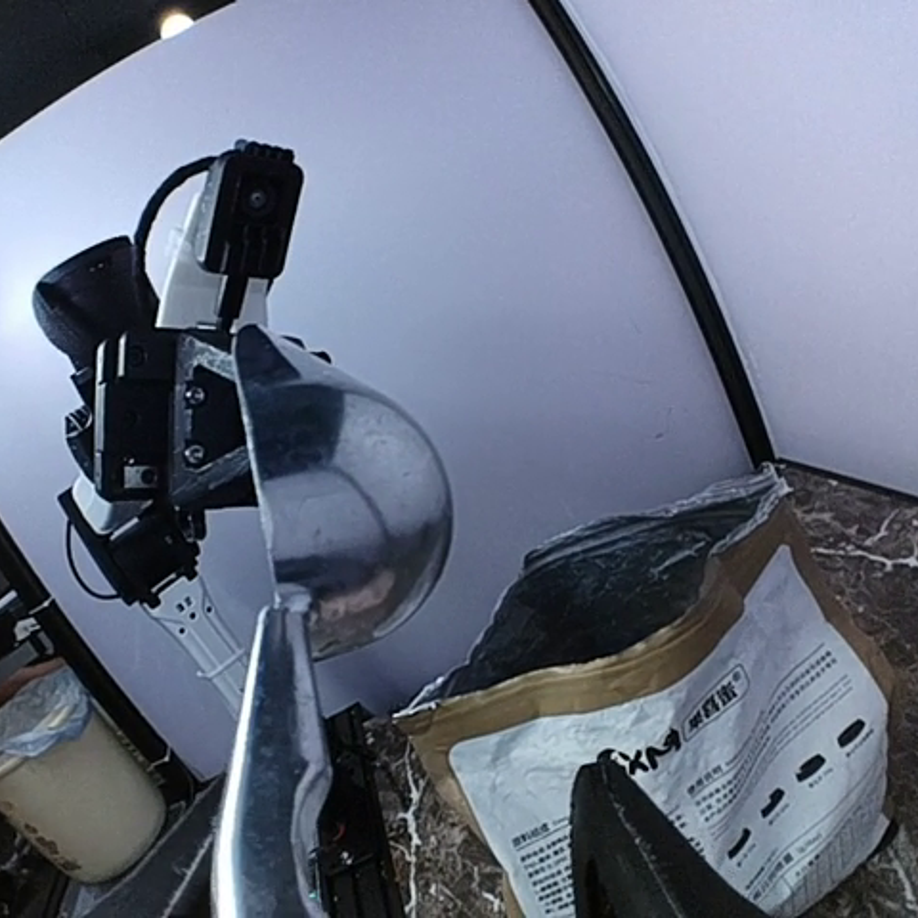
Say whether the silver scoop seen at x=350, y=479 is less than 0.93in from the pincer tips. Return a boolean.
false
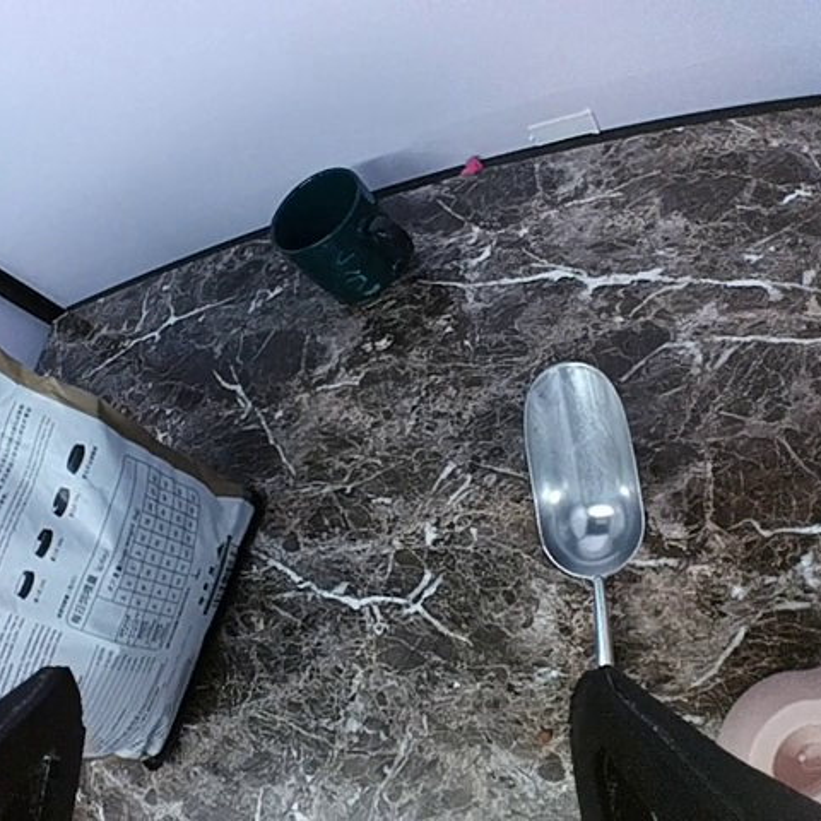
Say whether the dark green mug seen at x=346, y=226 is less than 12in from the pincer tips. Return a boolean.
false
